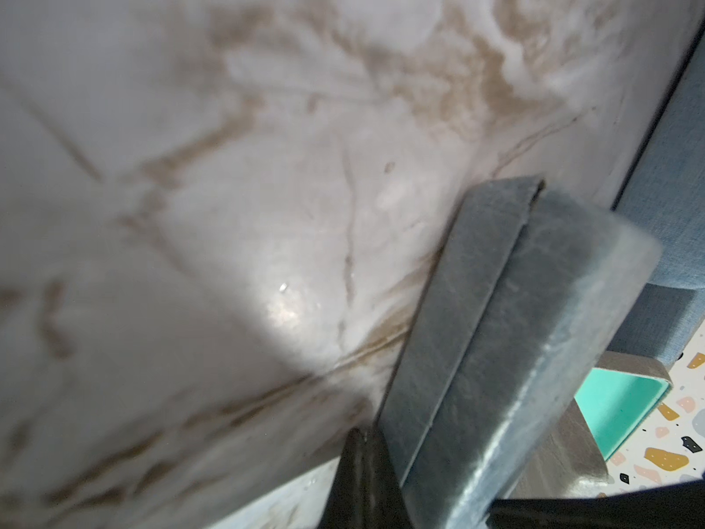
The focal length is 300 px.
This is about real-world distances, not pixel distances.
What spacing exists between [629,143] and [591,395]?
0.148 metres

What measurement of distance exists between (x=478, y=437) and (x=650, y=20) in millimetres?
120

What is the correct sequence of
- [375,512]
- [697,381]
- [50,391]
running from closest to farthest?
[50,391]
[375,512]
[697,381]

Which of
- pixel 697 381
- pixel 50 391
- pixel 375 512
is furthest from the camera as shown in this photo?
pixel 697 381

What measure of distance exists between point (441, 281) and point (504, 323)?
0.68 inches

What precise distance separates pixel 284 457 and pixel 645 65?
155mm

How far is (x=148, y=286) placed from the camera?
0.134ft

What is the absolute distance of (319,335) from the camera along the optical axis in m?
0.061

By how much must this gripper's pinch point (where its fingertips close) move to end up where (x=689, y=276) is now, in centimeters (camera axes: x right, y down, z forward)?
(15.0, -4.9, 3.5)

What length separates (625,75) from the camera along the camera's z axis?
0.293 feet

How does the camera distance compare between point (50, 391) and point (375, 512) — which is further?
point (375, 512)

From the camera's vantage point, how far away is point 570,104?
0.078 m

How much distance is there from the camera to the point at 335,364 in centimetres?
6.7

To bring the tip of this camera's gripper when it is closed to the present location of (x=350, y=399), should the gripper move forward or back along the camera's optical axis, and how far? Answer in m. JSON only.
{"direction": "back", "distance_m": 0.018}

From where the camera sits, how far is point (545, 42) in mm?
64

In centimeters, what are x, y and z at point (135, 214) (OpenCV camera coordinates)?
(-2.6, -0.6, 3.7)

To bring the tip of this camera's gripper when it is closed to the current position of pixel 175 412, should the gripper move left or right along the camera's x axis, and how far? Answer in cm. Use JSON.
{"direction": "left", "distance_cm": 3.4}

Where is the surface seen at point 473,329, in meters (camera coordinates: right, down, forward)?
(0.028, 0.014, 0.066)

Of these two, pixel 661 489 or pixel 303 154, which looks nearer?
pixel 303 154

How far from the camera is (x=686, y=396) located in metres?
0.513

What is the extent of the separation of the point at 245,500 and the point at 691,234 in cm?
19.3

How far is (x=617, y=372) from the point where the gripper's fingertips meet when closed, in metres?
0.167

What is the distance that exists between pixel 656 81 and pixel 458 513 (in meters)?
0.152

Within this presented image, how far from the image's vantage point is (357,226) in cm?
5.6

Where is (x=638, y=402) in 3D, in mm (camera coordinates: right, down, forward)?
(180, 81, 174)

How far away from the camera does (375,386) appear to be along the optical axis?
0.266ft
